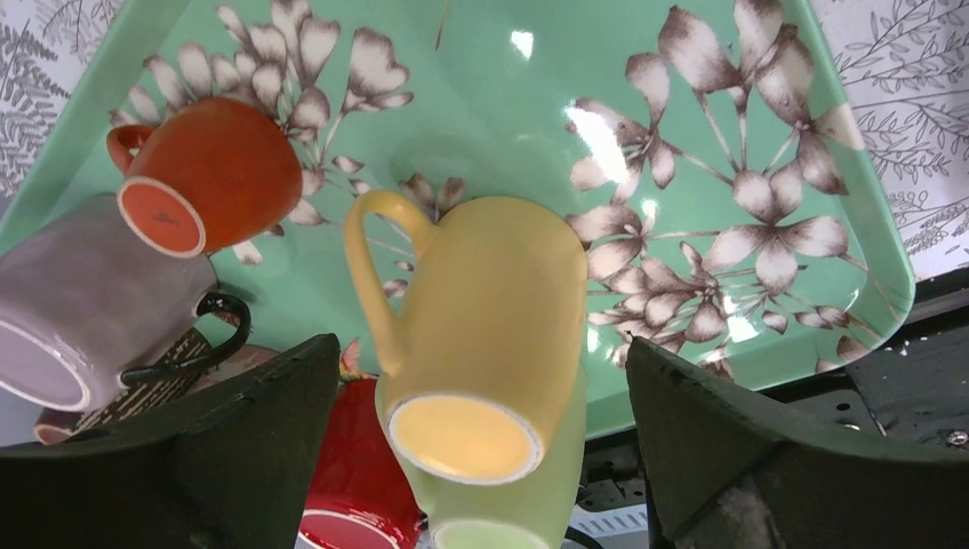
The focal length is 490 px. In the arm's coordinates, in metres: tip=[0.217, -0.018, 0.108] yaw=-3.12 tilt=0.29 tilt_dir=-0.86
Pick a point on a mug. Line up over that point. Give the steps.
Mug: pixel (479, 343)
Spot straight below the gripper: (512, 228)
Error right in the image ≈ -0.002 m
Error up in the image ≈ -0.013 m
Image right, in the arm's axes = (cos(yaw), sin(yaw)) = (cos(-3.12), sin(-3.12)) = (-1.000, -0.022)
Image up, in the arm's axes = (-sin(yaw), cos(yaw)) = (0.022, -1.000)
Move = error right × image right + error up × image up = -0.002 × (-1.000, -0.022) + (-0.013) × (0.022, -1.000) = (0.002, 0.013) m
Target = tip + move = (0.217, -0.018) + (0.002, 0.013) = (0.219, -0.005) m
Distance to move = √(0.002² + 0.013²) = 0.013 m
Lined up already (within 0.02 m)? 0.013 < 0.02, so yes
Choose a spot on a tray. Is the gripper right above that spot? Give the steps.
Tray: pixel (714, 191)
Spot straight below the gripper: (512, 228)
Error right in the image ≈ 0.081 m
Error up in the image ≈ 0.011 m
Image right, in the arm's axes = (cos(yaw), sin(yaw)) = (cos(-3.12), sin(-3.12)) = (-1.000, -0.022)
Image up, in the arm's axes = (-sin(yaw), cos(yaw)) = (0.022, -1.000)
Move = error right × image right + error up × image up = 0.081 × (-1.000, -0.022) + 0.011 × (0.022, -1.000) = (-0.081, -0.013) m
Target = tip + move = (0.217, -0.018) + (-0.081, -0.013) = (0.136, -0.031) m
Distance to move = √((-0.081)² + (-0.013)²) = 0.082 m
Lined up (within 0.02 m)? 0.082 ≥ 0.02, so no
